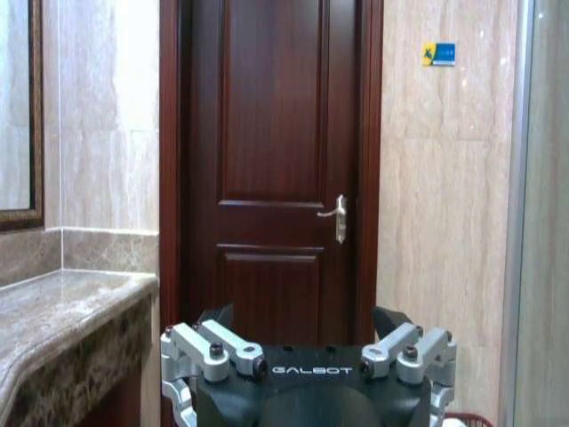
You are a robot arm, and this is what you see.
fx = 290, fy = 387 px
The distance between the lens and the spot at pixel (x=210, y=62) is 1.20m.
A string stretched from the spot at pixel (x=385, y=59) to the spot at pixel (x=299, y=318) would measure 0.84m.
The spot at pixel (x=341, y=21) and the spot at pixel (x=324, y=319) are 0.93m apart.
